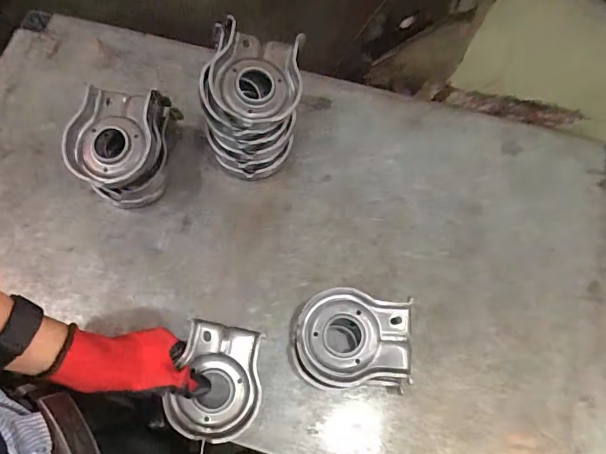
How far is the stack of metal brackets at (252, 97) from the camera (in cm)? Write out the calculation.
Endpoints: (258, 38), (233, 175)
Actual span ~ 17.4 cm
Apparent span = sqrt((258 - 233)**2 + (175 - 38)**2) = 139 px
Focal length ~ 420 px
Depth = focal length * actual span / apparent span = 420 * 17.4 / 139 = 52.6 cm
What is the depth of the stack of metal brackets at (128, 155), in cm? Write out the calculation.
Endpoints: (121, 92), (121, 208)
Actual span ~ 14.9 cm
Apparent span = 208 - 92 = 116 px
Depth = focal length * actual span / apparent span = 420 * 14.9 / 116 = 53.9 cm
